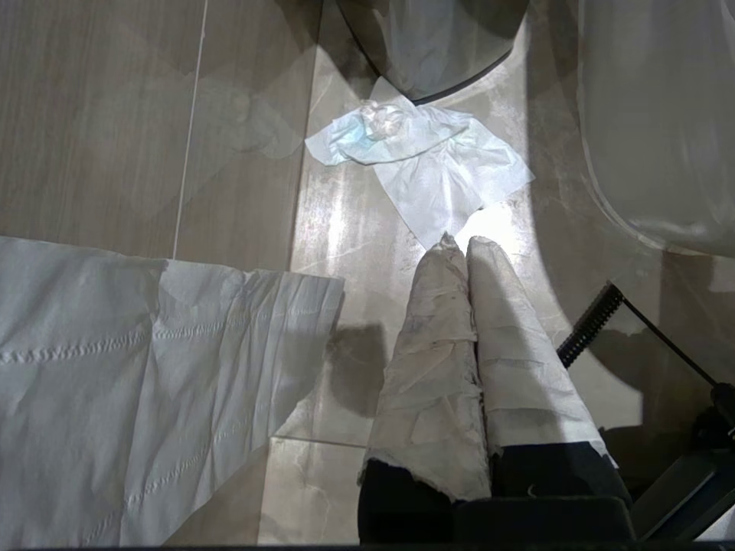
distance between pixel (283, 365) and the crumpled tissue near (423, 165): 0.392 m
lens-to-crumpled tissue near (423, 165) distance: 0.630 m
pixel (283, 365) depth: 0.313 m
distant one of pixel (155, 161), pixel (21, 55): pixel (155, 161)
